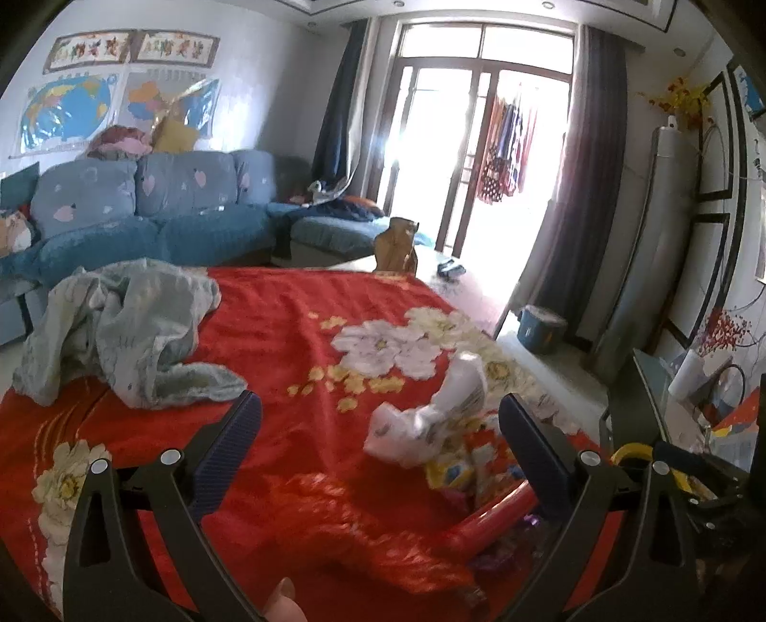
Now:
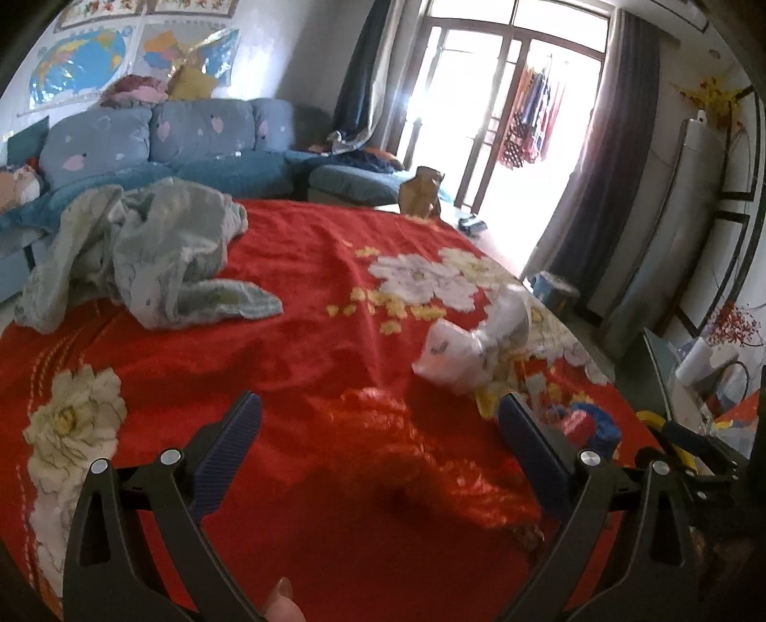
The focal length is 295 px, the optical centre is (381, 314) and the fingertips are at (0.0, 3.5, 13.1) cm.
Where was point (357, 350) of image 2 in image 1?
[310, 432]
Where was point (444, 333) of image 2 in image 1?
[385, 417]
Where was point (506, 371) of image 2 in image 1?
[460, 439]
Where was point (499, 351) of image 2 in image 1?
[449, 423]
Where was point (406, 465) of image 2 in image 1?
[337, 542]
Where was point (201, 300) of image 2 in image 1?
[176, 383]
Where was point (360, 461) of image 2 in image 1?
[299, 537]
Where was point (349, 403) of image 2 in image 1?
[294, 486]
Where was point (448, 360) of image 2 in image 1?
[390, 442]
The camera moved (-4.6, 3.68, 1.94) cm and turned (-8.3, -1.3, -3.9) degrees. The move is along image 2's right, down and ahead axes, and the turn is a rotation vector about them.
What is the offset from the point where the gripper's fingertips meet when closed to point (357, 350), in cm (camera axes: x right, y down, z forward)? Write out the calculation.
Match in image 1: (310, 432)
Lens distortion: too large to triangulate
Estimated depth ≈ 25.0 cm
Right of the camera = (x - centre x) · depth / focal length = (357 - 381) · 25.0 / 295 = -2.0 cm
Down from the camera = (y - centre y) · depth / focal length = (350 - 314) · 25.0 / 295 = 3.1 cm
Offset = (right, down, depth) - fingertips = (-2.0, 3.1, 25.0) - (0.0, 3.5, 13.1) = (-2.0, -0.4, 11.9) cm
Between the fingers? no
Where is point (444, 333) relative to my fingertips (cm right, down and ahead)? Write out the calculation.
Match in image 1: (385, 417)
Lens distortion: small
Without the rotation = (385, 417) rotated by (8.3, 1.3, 3.9) degrees = (386, 371)
Parallax in x = 386 - 444 = -58 px
Pixels from centre = 386 - 381 = 5 px
Depth = (focal length · move right - pixels from centre · move ahead) / parallax = (295 · (-4.6) - 5 · 1.94) / (-58) = (-1357 - 9.7) / (-58) = -1366.7 / (-58) = 23.6 cm
Right of the camera = (x - centre x) · depth / focal length = (444 - 381) · 23.6 / 295 = 5.0 cm
Down from the camera = (y - centre y) · depth / focal length = (333 - 314) · 23.6 / 295 = 1.5 cm
Offset = (right, down, depth) - fingertips = (5.0, 1.5, 23.6) - (0.0, 3.5, 13.1) = (5.0, -2.0, 10.5) cm
Between the fingers? no
